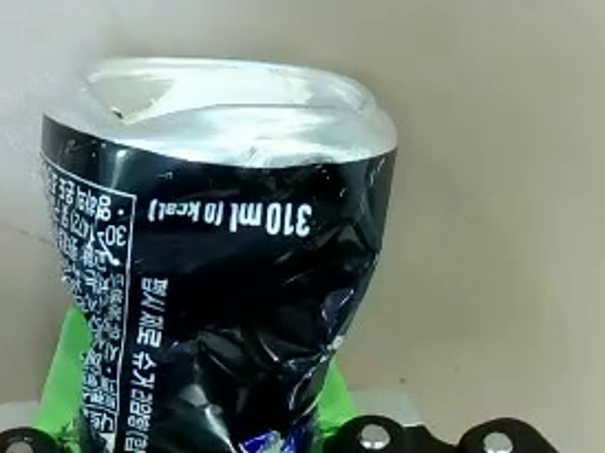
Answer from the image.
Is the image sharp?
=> No, the image is somewhat soft, with blurry fine print.
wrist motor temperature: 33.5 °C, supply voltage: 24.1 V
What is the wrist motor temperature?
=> 33.5 °C
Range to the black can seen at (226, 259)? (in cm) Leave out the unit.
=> 10.6
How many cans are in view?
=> Just one
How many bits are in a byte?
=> Eight bits
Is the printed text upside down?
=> Yes, it is
